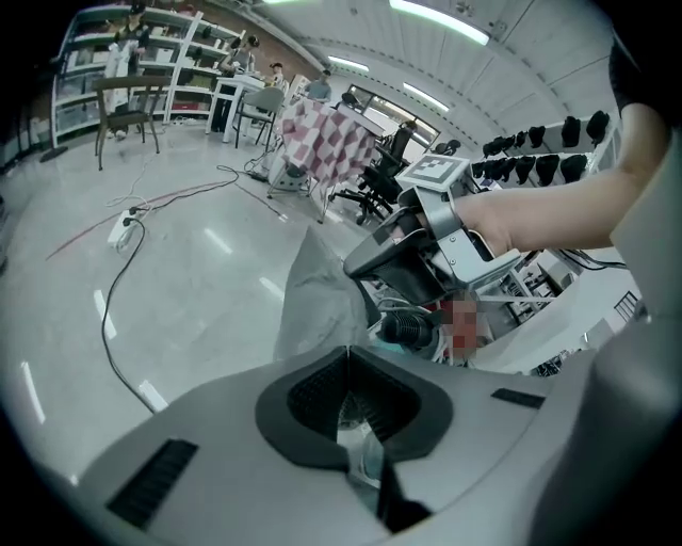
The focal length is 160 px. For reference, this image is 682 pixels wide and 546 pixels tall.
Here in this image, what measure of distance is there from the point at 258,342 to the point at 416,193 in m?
0.549

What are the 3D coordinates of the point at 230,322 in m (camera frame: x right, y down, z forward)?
(-0.359, 0.166, 0.439)

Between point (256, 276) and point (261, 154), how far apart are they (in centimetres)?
188.0

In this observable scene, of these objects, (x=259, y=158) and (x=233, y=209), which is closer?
(x=233, y=209)

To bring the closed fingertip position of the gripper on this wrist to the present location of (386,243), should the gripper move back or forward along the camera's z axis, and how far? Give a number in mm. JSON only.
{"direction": "forward", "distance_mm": 59}

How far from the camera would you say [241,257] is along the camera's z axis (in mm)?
612

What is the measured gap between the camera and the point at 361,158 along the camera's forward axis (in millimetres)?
817

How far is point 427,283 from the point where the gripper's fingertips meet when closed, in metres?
0.114

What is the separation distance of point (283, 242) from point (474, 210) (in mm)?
808

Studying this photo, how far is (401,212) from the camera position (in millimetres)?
165

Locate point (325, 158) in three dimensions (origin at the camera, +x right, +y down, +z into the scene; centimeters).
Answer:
(-9.5, -59.0, 74.4)

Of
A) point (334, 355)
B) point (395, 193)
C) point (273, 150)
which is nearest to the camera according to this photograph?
point (334, 355)

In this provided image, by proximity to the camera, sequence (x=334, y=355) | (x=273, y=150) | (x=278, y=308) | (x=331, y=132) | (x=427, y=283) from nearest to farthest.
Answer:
(x=334, y=355) → (x=427, y=283) → (x=278, y=308) → (x=331, y=132) → (x=273, y=150)

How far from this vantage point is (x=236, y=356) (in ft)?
1.267

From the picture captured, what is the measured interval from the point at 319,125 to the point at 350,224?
80.7 cm

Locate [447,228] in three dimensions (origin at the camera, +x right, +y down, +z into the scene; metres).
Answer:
(0.094, -0.038, 0.129)

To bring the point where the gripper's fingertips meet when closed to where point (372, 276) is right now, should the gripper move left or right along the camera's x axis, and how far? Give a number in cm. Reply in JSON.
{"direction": "right", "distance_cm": 2.8}

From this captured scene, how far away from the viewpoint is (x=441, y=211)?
12.8 centimetres

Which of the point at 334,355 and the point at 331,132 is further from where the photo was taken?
the point at 331,132

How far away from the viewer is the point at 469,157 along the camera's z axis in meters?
3.465

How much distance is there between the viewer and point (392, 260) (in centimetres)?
18.2

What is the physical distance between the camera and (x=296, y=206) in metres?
1.105

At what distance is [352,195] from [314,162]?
33.40 inches

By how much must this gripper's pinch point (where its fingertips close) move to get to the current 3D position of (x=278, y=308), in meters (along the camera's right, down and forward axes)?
(-0.247, 0.087, 0.451)

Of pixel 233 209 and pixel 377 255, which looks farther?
pixel 233 209

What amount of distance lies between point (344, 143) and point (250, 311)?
2.901ft

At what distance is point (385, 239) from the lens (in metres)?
0.170
